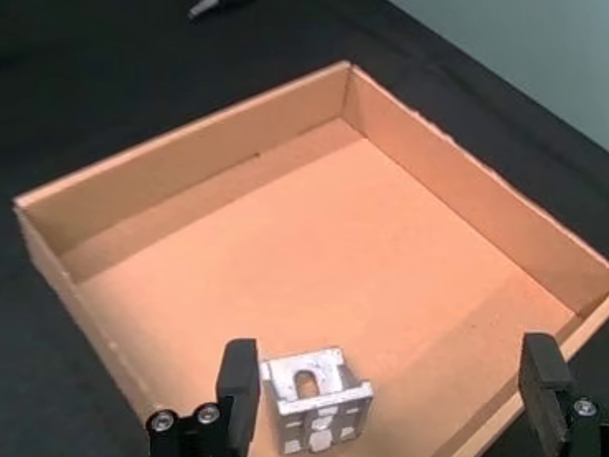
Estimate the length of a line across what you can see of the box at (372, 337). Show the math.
Physical size ≈ 19.9 cm
Edge pixels: (161, 139), (487, 445)
Size in the image = √((487 - 161)² + (445 - 139)²) = 447 px
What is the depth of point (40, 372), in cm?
26.5
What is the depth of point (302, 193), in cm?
36.0
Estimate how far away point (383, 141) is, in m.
0.392
